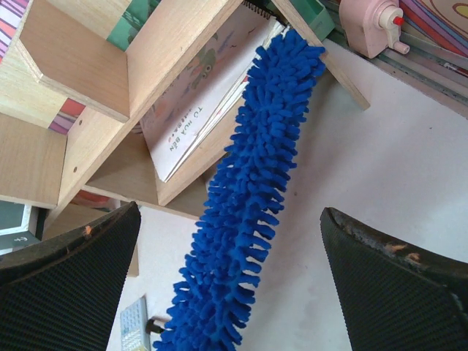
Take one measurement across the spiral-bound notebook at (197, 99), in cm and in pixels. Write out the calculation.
Actual size ≈ 27.8 cm
Edge pixels: (150, 154), (270, 15)
Size in the image = √((270 − 150)² + (154 − 15)²) = 184 px
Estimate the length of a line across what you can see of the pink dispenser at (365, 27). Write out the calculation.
Actual size ≈ 8.0 cm
Edge pixels: (345, 30), (402, 23)
Size in the image = √((402 − 345)² + (30 − 23)²) = 57 px
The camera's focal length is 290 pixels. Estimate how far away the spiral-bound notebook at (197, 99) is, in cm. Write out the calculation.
Depth = focal length × actual size ÷ size in the image = 290 × 27.8 ÷ 184 = 43.8 cm
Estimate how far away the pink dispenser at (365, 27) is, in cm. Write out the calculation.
Depth = focal length × actual size ÷ size in the image = 290 × 8.0 ÷ 57 = 40.7 cm
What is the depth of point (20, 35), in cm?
26.4
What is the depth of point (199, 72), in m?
0.443
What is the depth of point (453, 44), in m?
0.372
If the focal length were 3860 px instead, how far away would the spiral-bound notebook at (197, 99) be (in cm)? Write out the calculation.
Depth = focal length × actual size ÷ size in the image = 3860 × 27.8 ÷ 184 = 583.2 cm
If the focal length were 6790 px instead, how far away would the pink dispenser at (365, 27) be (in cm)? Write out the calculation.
Depth = focal length × actual size ÷ size in the image = 6790 × 8.0 ÷ 57 = 953.0 cm
